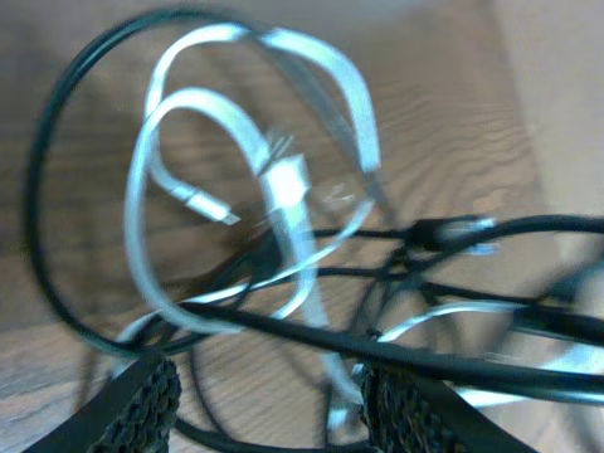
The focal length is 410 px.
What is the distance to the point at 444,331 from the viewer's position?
1.075ft

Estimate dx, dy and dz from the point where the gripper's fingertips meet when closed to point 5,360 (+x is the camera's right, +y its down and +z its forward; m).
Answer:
(-0.089, 0.010, 0.030)

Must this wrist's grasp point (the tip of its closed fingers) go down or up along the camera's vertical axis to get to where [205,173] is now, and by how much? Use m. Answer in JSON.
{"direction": "up", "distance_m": 0.060}

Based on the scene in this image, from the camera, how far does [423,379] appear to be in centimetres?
7.6

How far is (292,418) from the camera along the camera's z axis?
20.6 centimetres

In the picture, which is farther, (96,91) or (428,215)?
(428,215)

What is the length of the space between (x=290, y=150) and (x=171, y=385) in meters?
0.183

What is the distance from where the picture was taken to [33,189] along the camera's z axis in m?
0.139

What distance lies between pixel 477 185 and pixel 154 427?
439mm

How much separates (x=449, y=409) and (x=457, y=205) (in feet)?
1.165

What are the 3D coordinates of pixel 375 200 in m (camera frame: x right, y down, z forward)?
(0.052, -0.018, 0.296)

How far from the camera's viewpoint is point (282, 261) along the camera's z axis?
0.723 ft

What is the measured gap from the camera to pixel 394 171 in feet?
1.057

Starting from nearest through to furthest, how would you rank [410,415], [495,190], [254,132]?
[410,415]
[254,132]
[495,190]

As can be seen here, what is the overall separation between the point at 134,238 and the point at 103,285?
0.022 metres

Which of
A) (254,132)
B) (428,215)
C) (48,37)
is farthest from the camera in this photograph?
(428,215)

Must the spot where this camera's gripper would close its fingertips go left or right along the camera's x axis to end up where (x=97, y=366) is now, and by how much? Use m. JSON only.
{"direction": "left", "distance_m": 0.068}

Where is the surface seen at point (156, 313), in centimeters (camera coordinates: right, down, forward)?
(-6.0, 3.6, 16.4)

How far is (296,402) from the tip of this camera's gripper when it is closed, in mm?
128

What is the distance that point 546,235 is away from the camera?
58.1 centimetres

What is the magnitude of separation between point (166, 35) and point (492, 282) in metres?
0.371

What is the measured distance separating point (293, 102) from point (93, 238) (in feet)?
0.487

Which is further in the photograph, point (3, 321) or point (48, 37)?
point (48, 37)

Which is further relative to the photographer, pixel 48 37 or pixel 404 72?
pixel 404 72

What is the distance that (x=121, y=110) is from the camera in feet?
0.555

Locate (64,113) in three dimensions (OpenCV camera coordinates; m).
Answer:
(-0.092, -0.044, 0.152)

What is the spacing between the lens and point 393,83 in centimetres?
34.9
